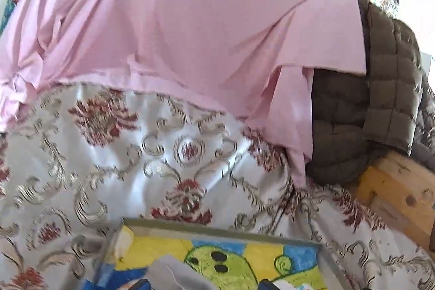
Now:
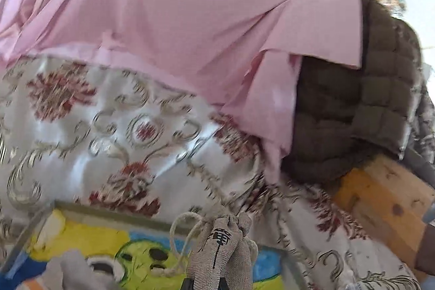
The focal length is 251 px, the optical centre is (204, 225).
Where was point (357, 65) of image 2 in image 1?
[364, 72]
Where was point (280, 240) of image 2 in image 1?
[313, 236]
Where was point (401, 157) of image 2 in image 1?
[409, 153]
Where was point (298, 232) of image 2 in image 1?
[328, 228]
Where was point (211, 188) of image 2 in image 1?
[252, 196]
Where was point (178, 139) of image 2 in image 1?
[219, 156]
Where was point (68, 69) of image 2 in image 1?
[106, 96]
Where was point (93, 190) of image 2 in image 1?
[154, 206]
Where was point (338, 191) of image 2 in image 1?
[358, 189]
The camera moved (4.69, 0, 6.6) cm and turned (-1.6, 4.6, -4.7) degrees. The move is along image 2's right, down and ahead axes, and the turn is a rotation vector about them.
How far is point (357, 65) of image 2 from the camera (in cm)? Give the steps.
In image 1: (364, 72)
Lens distortion: too large to triangulate
Depth: about 42.5 cm
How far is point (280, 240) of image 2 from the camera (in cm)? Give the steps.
In image 1: (313, 236)
Lens distortion: too large to triangulate
Depth: about 43.0 cm
